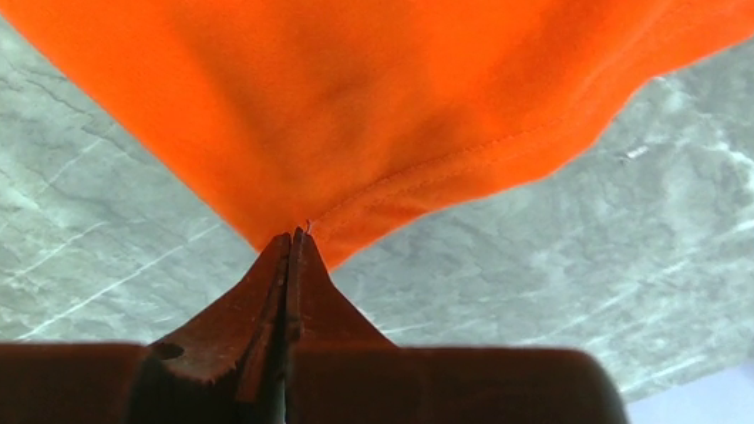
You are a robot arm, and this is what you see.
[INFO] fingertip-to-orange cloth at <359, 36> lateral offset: right by 1.6 cm
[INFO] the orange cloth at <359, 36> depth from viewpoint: 12.3 cm
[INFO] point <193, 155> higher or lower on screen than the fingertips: higher
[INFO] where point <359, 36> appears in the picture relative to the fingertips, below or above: above
